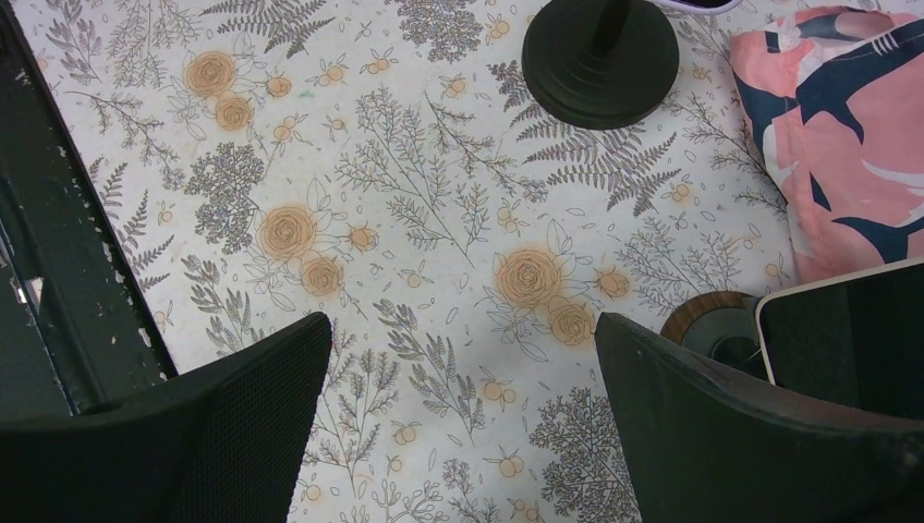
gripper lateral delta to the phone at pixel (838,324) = 16 cm right.
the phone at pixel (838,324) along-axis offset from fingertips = 3 cm.
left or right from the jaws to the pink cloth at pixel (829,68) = Right.
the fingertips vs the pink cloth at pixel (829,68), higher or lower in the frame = Lower.
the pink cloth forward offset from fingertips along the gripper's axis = 21 cm.
